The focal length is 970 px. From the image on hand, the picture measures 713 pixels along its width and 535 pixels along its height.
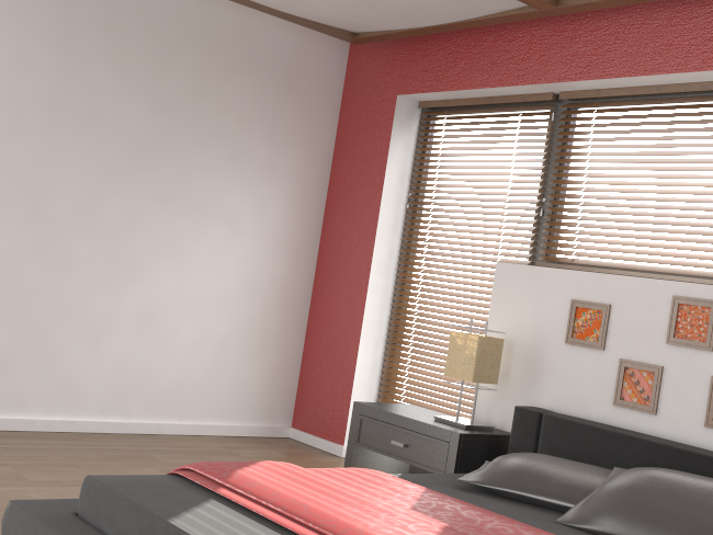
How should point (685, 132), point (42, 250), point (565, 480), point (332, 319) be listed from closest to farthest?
1. point (565, 480)
2. point (685, 132)
3. point (42, 250)
4. point (332, 319)

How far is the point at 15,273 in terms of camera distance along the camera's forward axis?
4.73m

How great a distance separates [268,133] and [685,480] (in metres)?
3.25

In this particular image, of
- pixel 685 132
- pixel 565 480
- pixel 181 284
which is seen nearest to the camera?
pixel 565 480

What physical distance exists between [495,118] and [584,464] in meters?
2.30

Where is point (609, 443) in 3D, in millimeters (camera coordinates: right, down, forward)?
(1009, 705, 3991)

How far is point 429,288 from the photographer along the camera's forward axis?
5.50m

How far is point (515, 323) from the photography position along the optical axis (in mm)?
4657

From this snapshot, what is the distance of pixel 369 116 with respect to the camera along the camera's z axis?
5.78 meters

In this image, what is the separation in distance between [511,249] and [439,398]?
2.98 ft

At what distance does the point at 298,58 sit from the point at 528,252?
182 centimetres

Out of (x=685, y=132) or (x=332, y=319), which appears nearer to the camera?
(x=685, y=132)

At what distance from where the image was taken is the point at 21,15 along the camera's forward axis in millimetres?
4634

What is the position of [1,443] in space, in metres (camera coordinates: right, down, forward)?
(-1.66, 0.82, 4.46)

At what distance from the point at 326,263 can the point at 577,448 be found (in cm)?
225

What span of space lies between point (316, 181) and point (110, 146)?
1.39 metres

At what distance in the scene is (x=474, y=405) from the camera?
14.7 feet

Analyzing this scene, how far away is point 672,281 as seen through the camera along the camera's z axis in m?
4.08

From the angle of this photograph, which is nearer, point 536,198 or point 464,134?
point 536,198

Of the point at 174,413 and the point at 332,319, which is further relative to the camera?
the point at 332,319

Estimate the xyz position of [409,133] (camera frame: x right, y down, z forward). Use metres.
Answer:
(0.31, -0.79, 5.71)

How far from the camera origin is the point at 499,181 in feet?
17.0

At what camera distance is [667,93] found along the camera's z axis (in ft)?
15.0
